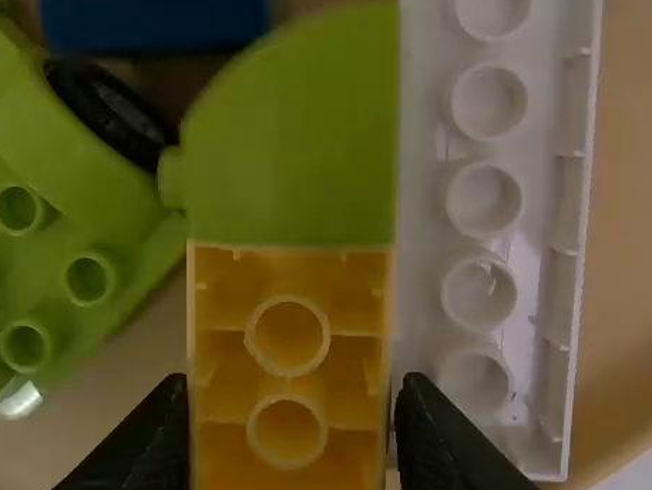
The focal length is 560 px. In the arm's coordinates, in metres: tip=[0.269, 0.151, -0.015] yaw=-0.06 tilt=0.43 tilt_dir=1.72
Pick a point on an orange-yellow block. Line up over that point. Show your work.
Orange-yellow block: pixel (291, 391)
Where the gripper would land: (292, 405)
Offset right in the picture: about 0.001 m
Offset up in the picture: about 0.009 m
Picture right, in the arm's axes = (cos(yaw), sin(yaw)) = (cos(-0.06), sin(-0.06)) = (0.998, -0.060)
Picture up, in the arm's axes = (-sin(yaw), cos(yaw)) = (0.060, 0.998)
Move = offset right * picture right + offset up * picture up = 0.001 * (0.998, -0.060) + 0.009 * (0.060, 0.998) = (0.002, 0.009) m
Goal = tip + move = (0.269, 0.151) + (0.002, 0.009) = (0.271, 0.160) m
Length of the move = sqrt(0.002^2 + 0.009^2) = 0.009 m
Lined up before moving (within 0.02 m)? 0.009 < 0.02, so yes
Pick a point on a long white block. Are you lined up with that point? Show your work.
Long white block: pixel (484, 184)
Where the gripper would land: (292, 405)
Offset right in the picture: about 0.033 m
Offset up in the picture: about 0.038 m
Picture right, in the arm's axes = (cos(yaw), sin(yaw)) = (cos(-0.06), sin(-0.06)) = (0.998, -0.060)
Picture up, in the arm's axes = (-sin(yaw), cos(yaw)) = (0.060, 0.998)
Move = offset right * picture right + offset up * picture up = 0.033 * (0.998, -0.060) + 0.038 * (0.060, 0.998) = (0.035, 0.036) m
Goal = tip + move = (0.269, 0.151) + (0.035, 0.036) = (0.304, 0.187) m
Length of the move = sqrt(0.035^2 + 0.036^2) = 0.050 m
Lined up (within 0.02 m)? 0.050 >= 0.02, so no
